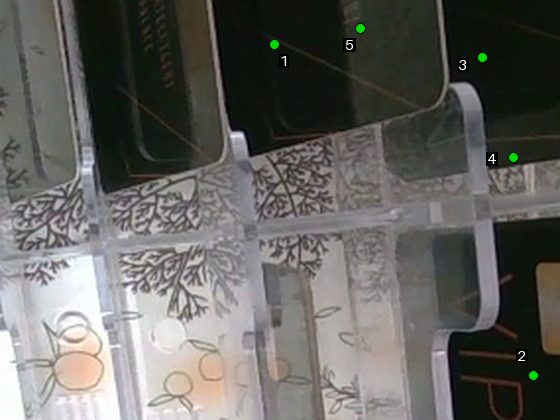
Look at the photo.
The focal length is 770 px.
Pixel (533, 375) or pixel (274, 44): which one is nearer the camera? pixel (533, 375)
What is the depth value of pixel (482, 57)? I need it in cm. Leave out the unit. 9.2
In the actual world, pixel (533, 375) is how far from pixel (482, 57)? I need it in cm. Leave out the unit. 3.9
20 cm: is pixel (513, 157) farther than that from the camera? Nope
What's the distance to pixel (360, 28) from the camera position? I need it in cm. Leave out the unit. 9.9
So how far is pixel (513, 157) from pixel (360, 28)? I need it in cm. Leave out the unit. 2.5
